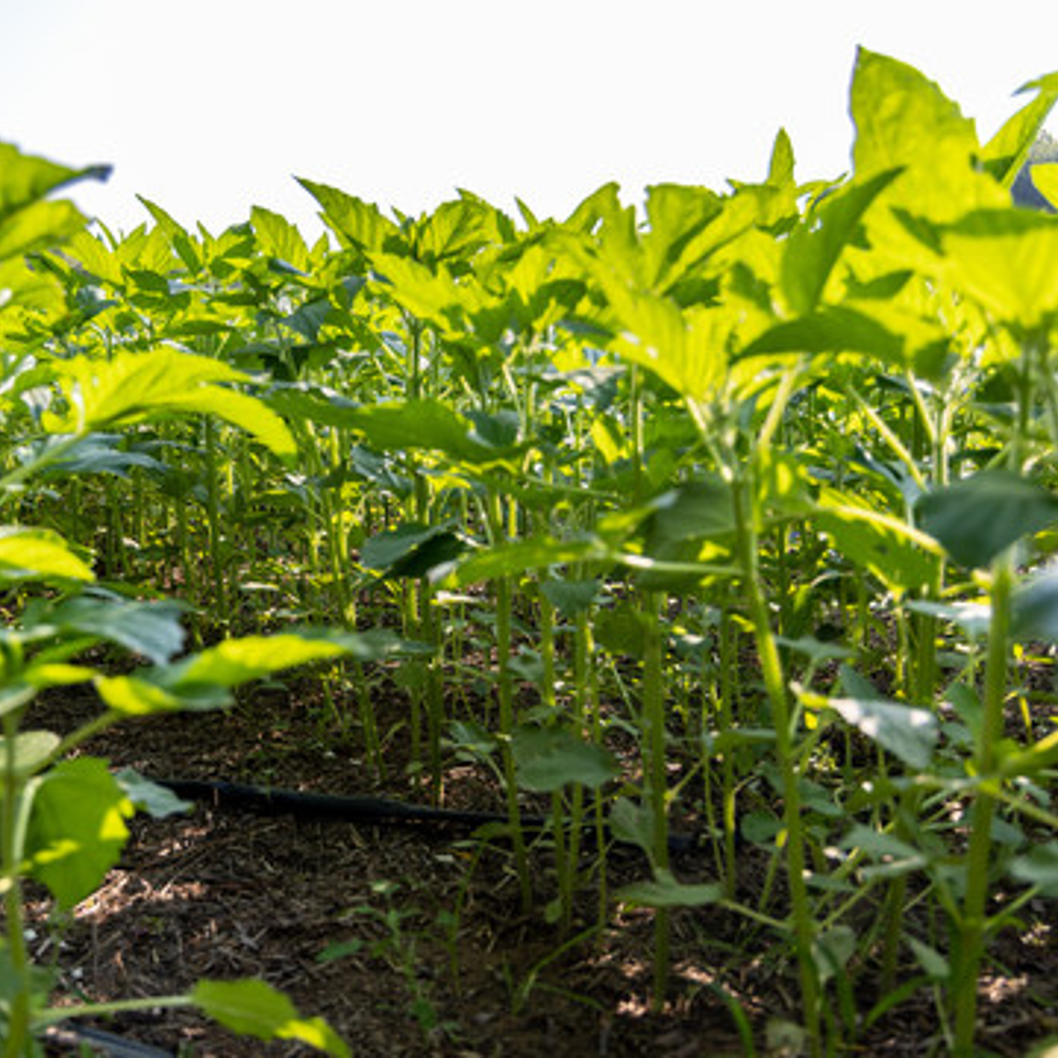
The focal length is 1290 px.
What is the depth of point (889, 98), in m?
0.71
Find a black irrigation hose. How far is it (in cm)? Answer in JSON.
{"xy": [360, 809], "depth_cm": 122.1}
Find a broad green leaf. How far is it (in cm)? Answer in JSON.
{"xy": [404, 427], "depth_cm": 79.9}
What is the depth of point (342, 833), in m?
1.22
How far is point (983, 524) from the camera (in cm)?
55.3
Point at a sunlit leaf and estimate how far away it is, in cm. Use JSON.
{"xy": [77, 827], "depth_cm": 70.3}
